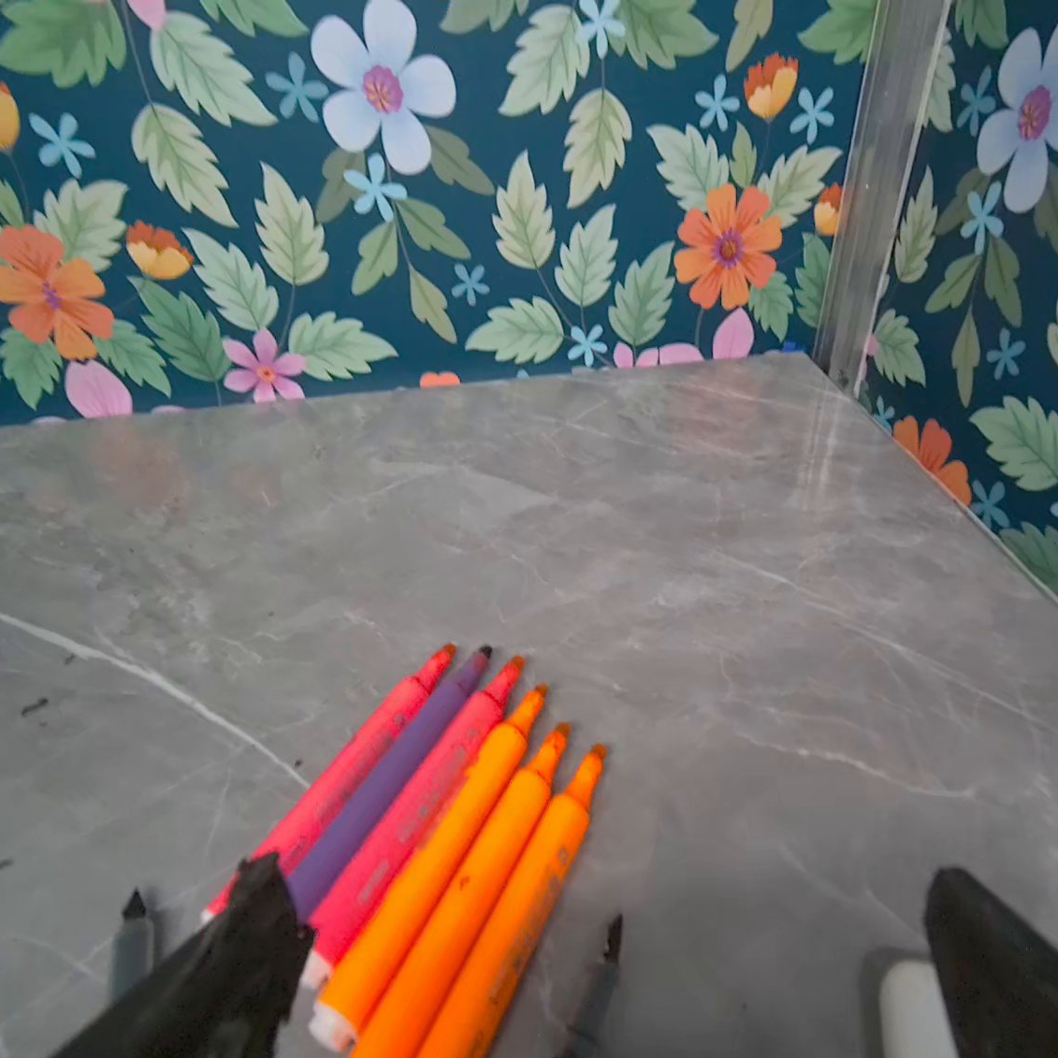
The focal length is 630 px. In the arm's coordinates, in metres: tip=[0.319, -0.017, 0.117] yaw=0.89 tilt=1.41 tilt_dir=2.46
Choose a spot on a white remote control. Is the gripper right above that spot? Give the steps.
White remote control: at (912, 1031)
Going straight down, the gripper lands: below the picture
Gap right in the picture: about 0.084 m
Gap up in the picture: about 0.022 m
Picture right, in the arm's axes = (cos(yaw), sin(yaw)) = (cos(0.89), sin(0.89)) = (0.629, 0.777)
Picture up, in the arm's axes = (-sin(yaw), cos(yaw)) = (-0.777, 0.629)
Move = gap right * picture right + gap up * picture up = 0.084 * (0.629, 0.777) + 0.022 * (-0.777, 0.629) = (0.036, 0.079) m
Target = tip + move = (0.319, -0.017) + (0.036, 0.079) = (0.355, 0.062) m
Distance to move = sqrt(0.036^2 + 0.079^2) = 0.087 m
Lined up (within 0.02 m)? 0.087 >= 0.02, so no
